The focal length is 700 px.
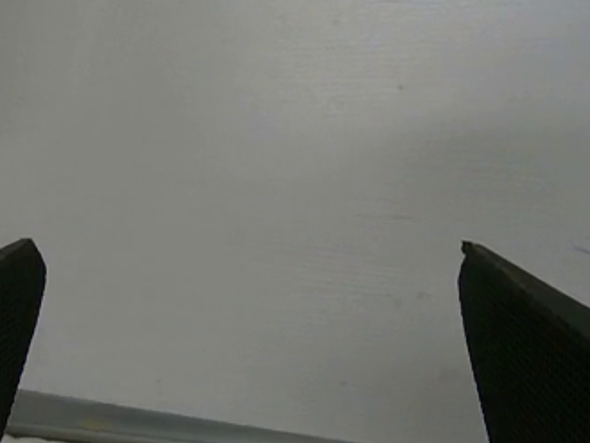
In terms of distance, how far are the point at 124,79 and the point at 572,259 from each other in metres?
0.313

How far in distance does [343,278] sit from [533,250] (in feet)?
0.394

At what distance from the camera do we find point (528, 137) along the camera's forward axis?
1.379 feet

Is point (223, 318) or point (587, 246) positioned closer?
point (587, 246)

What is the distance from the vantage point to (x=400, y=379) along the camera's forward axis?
0.469m

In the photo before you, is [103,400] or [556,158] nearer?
[556,158]

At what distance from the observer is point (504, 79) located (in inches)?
16.43

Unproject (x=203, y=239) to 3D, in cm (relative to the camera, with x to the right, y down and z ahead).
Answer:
(-6.3, 1.2, 48.6)

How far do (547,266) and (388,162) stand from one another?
0.115 metres

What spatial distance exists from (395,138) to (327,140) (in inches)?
1.71

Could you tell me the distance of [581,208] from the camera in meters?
0.421

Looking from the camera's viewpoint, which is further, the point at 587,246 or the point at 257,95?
the point at 257,95

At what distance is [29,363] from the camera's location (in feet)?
1.778

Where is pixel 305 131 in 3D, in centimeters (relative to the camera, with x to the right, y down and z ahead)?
(0.7, -5.8, 45.3)

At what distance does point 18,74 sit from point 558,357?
1.575 ft

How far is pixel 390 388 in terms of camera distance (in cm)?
47.2

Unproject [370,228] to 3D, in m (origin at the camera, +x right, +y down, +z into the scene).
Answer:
(0.048, 0.004, 0.455)

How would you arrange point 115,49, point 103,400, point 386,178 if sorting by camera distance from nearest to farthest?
point 386,178, point 115,49, point 103,400

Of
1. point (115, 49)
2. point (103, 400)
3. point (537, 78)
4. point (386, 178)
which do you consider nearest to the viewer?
point (537, 78)

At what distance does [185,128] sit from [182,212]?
0.058 meters

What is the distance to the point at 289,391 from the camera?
1.611 ft

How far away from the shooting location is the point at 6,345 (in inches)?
5.18

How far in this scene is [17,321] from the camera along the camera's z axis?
0.447 ft
